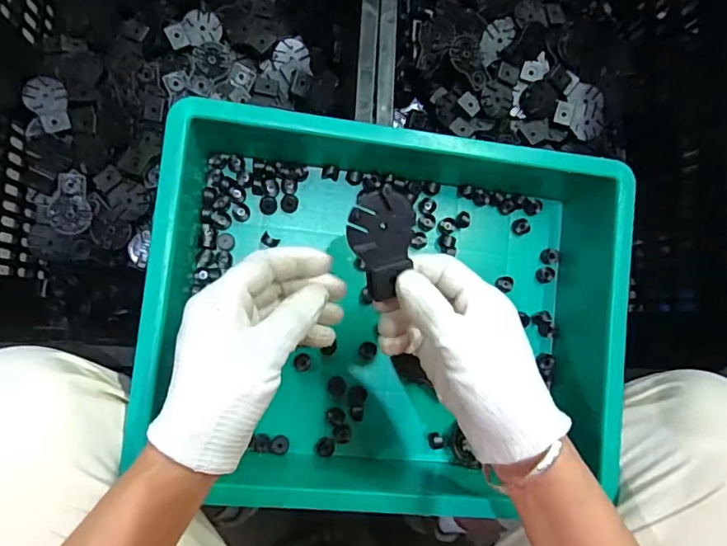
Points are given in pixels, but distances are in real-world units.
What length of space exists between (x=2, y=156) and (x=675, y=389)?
0.623 metres

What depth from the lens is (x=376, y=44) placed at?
456 mm

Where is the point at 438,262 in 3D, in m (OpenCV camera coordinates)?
(0.046, -0.006, 0.320)

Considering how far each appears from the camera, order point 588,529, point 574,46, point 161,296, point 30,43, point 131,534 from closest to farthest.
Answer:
1. point 131,534
2. point 588,529
3. point 161,296
4. point 30,43
5. point 574,46

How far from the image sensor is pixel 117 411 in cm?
33.8

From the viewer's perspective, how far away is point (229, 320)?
0.278 metres

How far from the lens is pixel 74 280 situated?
0.576 meters

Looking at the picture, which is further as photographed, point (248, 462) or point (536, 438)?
point (248, 462)

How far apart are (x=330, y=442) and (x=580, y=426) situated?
0.653 feet

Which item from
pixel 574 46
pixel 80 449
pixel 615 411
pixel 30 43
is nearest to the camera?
pixel 80 449

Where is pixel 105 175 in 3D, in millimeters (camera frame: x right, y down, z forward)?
(-272, -103, 547)

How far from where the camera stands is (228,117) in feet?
1.182

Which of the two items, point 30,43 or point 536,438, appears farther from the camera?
point 30,43

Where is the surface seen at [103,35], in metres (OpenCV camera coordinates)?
(-0.275, -0.252, 0.549)

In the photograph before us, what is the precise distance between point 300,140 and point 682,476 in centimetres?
36.8

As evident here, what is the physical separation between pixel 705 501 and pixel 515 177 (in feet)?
0.894

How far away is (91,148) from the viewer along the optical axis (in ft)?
1.762

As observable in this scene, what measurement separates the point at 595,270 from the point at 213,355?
0.980 feet

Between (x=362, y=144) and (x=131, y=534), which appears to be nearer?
(x=131, y=534)

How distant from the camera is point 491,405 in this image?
27.7 centimetres

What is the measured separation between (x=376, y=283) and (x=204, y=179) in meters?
0.190

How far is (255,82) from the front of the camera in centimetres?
57.6

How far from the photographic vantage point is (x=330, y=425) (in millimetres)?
420
